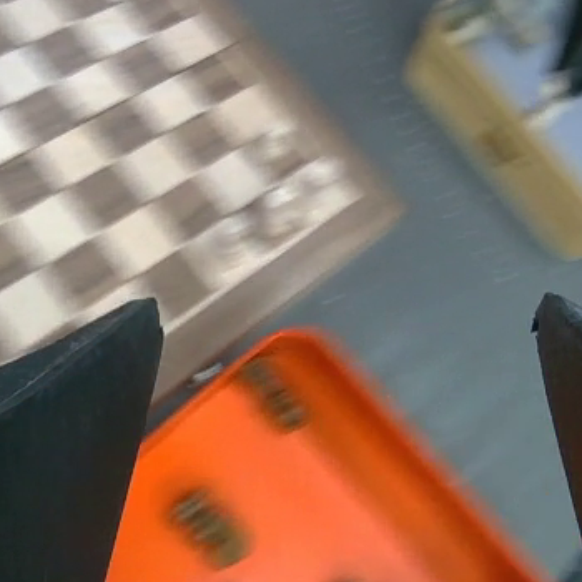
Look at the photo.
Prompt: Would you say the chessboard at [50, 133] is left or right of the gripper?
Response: left

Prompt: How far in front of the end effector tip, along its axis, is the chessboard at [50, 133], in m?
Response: 0.175 metres

